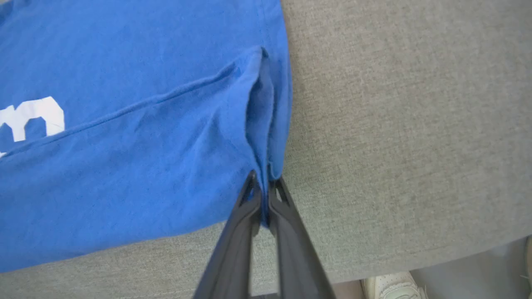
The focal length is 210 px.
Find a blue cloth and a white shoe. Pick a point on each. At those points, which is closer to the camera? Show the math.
Blue cloth: at (159, 74), depth: about 14.6 cm
White shoe: at (394, 285), depth: about 34.1 cm
Comparison: 14.6 < 34.1
Answer: blue cloth
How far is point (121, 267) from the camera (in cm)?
14.7
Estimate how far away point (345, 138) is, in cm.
13.4
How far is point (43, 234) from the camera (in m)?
0.14
